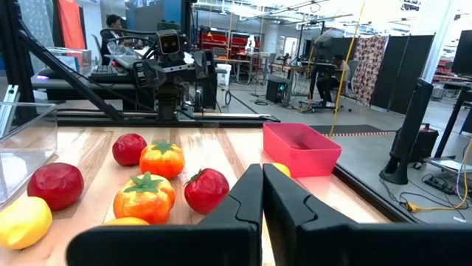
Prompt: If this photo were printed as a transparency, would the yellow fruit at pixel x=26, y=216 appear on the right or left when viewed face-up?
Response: Left.

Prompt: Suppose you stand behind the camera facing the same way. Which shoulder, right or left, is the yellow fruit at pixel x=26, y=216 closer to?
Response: Left.

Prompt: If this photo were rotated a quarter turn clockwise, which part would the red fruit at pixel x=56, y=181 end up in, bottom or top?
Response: Top.

